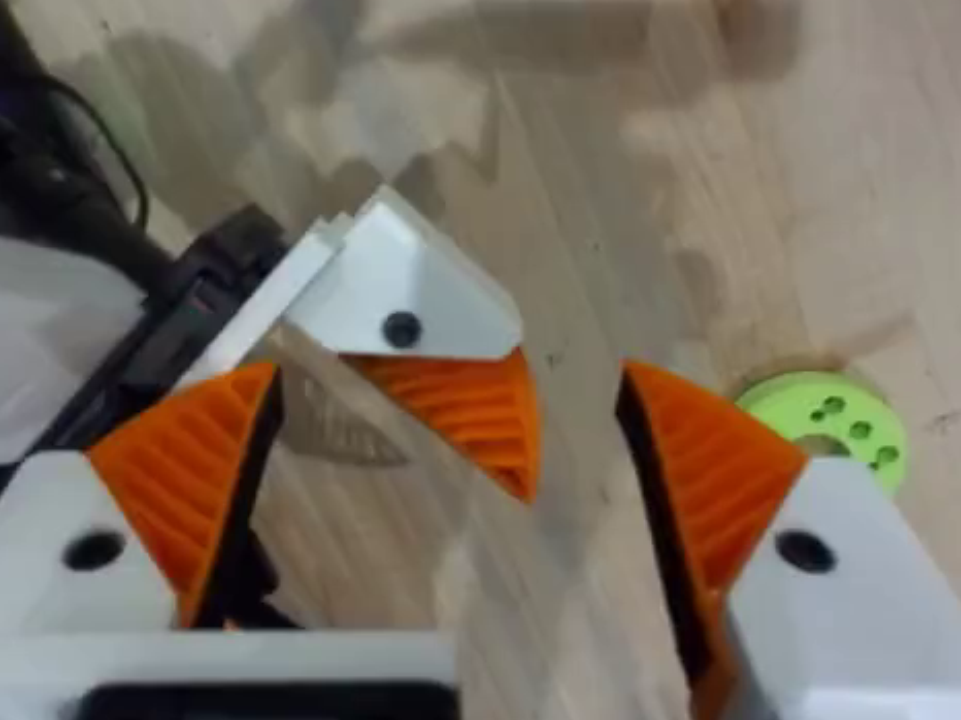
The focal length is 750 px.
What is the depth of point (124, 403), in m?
0.192
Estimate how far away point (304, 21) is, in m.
0.332
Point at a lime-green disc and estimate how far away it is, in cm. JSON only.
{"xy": [817, 407], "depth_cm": 35.2}
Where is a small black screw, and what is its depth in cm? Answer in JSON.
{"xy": [799, 543], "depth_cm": 11.9}
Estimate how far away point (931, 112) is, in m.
0.319
